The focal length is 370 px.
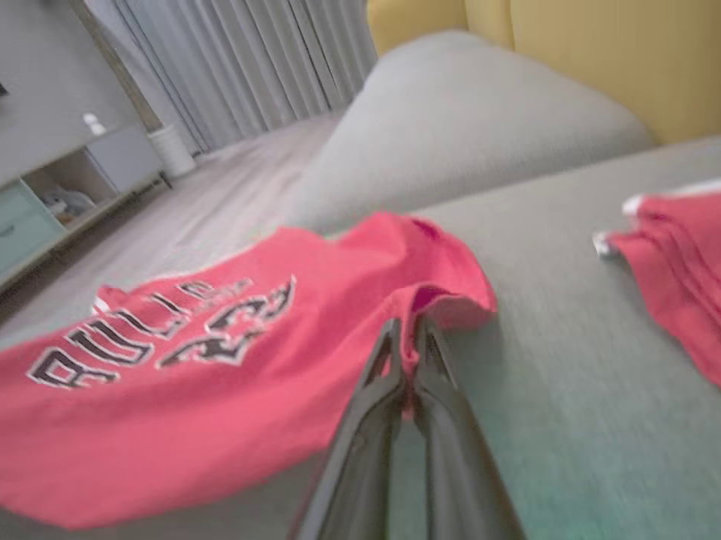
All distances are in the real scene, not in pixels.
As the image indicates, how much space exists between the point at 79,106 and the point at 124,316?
3.201 meters

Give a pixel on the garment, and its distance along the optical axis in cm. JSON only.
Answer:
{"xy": [172, 352], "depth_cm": 24.1}

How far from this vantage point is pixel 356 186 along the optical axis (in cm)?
57.5

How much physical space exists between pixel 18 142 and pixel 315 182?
2.580 metres

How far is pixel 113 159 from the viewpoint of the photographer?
2.524 m

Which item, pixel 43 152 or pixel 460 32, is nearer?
pixel 460 32

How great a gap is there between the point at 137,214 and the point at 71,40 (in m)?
1.353

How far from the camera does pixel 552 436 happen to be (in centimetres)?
13.7

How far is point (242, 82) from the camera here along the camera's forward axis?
348.2 cm

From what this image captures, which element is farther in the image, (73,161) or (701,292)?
(73,161)

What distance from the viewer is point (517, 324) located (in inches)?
7.41

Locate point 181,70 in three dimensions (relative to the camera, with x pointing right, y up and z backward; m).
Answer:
(-1.528, 1.719, -3.492)

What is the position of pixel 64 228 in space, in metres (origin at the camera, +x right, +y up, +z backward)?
(-1.556, 0.215, -2.132)

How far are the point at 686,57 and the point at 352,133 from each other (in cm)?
54.8

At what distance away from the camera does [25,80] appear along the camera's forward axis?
2.450 meters

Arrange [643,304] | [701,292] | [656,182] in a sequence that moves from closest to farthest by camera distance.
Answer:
[701,292], [643,304], [656,182]

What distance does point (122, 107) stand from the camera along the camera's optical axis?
308.6 centimetres

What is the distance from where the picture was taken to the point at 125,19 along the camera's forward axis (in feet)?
10.915
